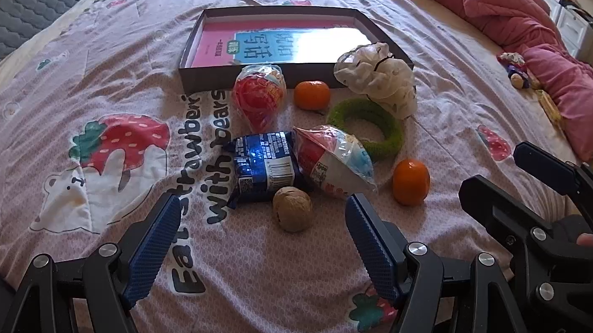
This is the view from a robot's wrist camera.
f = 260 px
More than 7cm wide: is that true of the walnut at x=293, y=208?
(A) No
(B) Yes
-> A
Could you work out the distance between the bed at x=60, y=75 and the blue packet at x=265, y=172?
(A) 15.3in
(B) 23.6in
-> A
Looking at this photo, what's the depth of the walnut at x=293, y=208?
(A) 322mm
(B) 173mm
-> B
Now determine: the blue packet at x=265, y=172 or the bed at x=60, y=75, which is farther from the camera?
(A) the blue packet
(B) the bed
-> B
